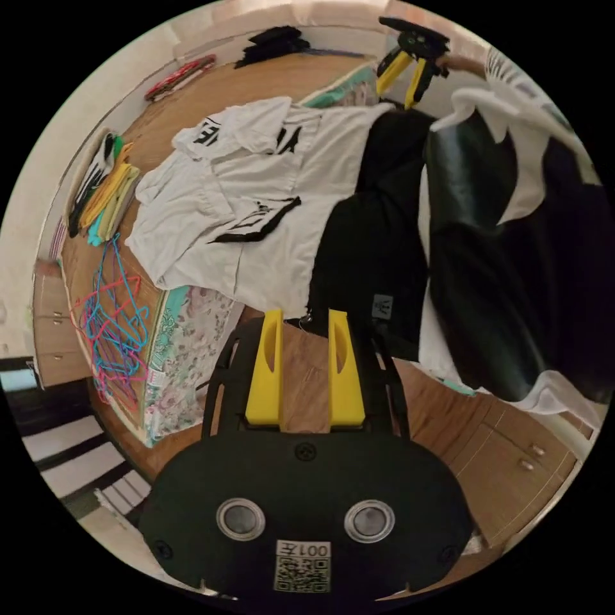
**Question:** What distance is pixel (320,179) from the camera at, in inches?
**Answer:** 11.8 inches

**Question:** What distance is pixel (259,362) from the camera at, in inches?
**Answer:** 3.2 inches

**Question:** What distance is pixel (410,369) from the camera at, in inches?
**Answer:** 36.2 inches

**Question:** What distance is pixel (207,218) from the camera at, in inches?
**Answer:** 12.0 inches

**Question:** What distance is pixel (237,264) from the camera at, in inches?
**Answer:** 10.5 inches

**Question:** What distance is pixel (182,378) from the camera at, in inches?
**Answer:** 19.3 inches

